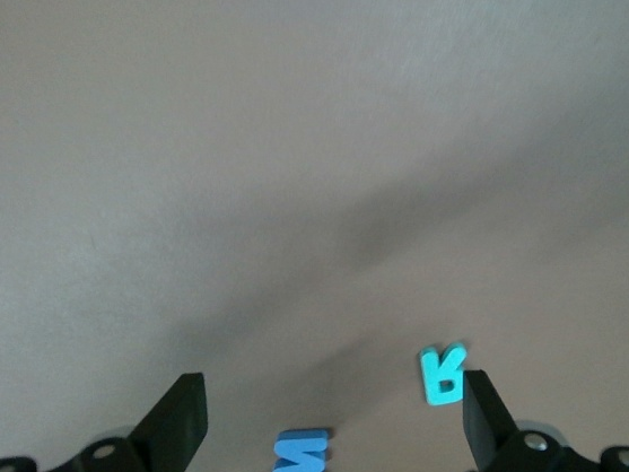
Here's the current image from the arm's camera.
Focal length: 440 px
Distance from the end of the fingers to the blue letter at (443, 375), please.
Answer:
My estimate: 11.0 centimeters.
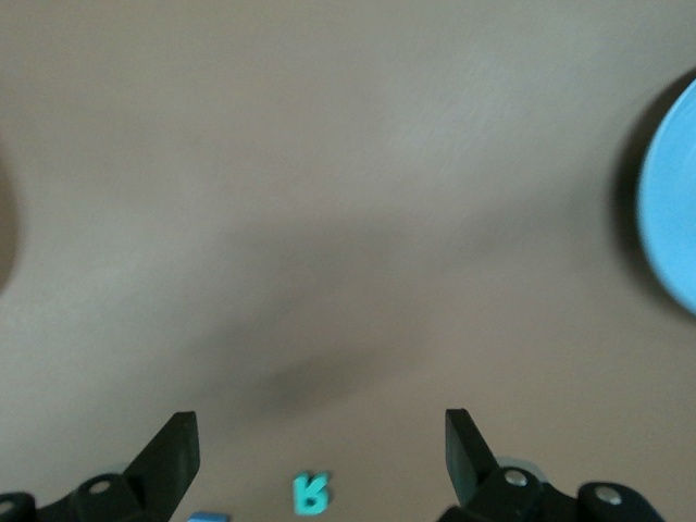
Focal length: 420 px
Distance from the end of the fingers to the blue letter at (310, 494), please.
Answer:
My estimate: 22.3 centimeters.
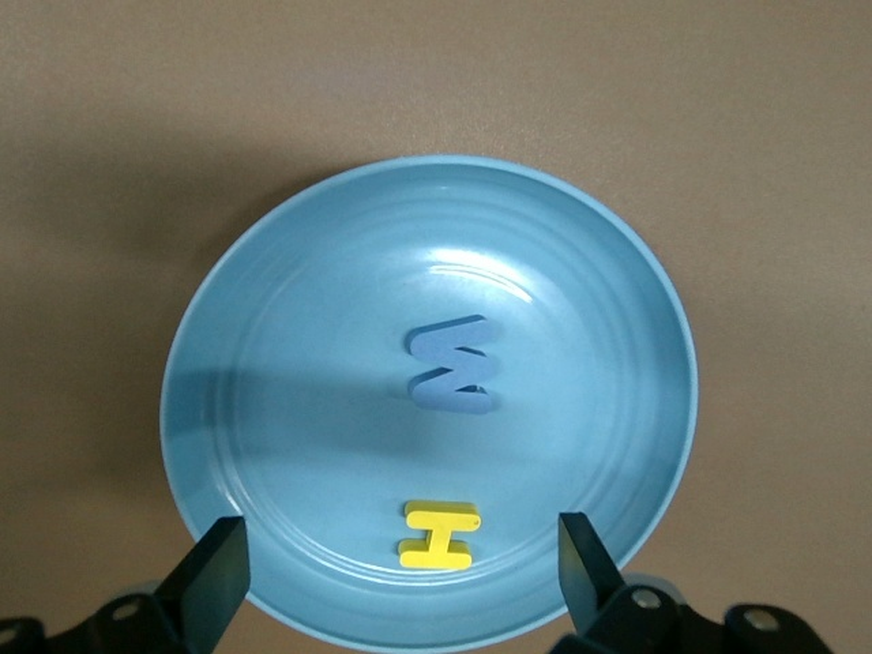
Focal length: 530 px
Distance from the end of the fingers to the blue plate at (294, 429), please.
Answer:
My estimate: 6.5 centimeters.
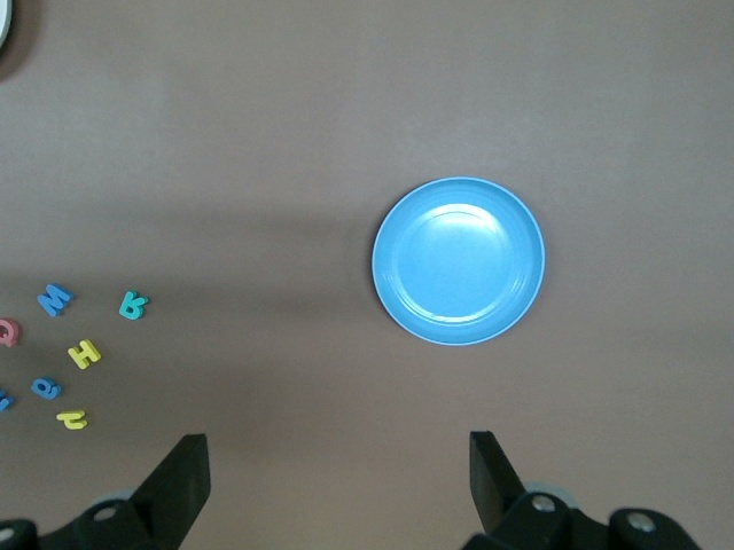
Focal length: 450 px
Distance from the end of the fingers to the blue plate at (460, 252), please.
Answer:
My estimate: 39.1 centimeters.
